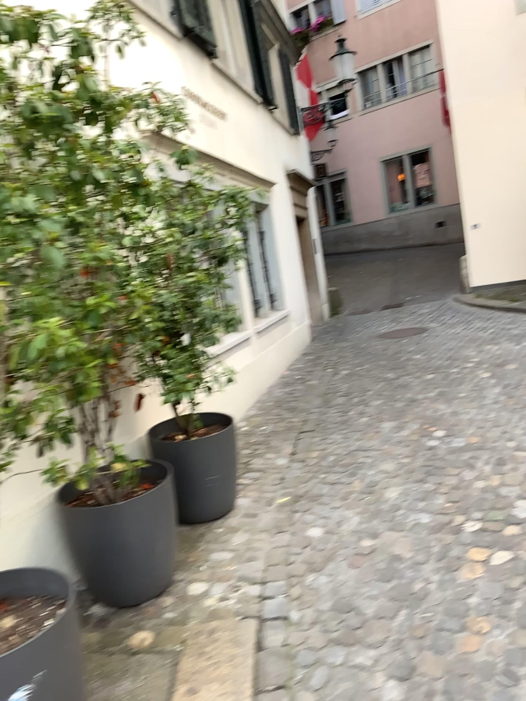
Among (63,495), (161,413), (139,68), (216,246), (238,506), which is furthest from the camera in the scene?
(139,68)

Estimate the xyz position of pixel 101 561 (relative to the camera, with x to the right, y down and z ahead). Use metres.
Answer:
(-0.72, 0.94, 2.60)

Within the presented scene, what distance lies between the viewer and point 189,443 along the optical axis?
3275mm

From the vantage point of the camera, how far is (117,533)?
8.43 feet

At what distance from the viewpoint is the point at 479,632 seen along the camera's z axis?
2.18 m

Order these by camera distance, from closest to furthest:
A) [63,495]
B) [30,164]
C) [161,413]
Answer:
[30,164], [63,495], [161,413]

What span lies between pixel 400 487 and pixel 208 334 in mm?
1476

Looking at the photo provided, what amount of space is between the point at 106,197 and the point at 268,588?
1.83 m

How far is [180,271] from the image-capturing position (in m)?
2.75

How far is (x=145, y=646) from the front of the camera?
2393 mm

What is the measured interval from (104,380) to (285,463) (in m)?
1.81

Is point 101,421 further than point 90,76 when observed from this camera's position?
Yes

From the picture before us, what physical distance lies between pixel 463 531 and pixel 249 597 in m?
1.09

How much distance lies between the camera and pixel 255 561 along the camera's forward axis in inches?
115

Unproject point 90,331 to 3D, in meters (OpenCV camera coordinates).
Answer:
(-0.63, -0.06, 2.11)

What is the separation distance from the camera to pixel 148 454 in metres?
3.18

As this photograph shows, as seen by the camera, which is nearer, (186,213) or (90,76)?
(90,76)

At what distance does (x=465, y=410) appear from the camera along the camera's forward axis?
15.1 feet

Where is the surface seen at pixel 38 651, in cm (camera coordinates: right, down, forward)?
(-65, 88, 169)

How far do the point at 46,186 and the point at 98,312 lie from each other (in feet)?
1.56

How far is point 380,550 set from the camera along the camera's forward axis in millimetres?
2828

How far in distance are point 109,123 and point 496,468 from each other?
112 inches

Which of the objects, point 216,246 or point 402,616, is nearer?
point 402,616
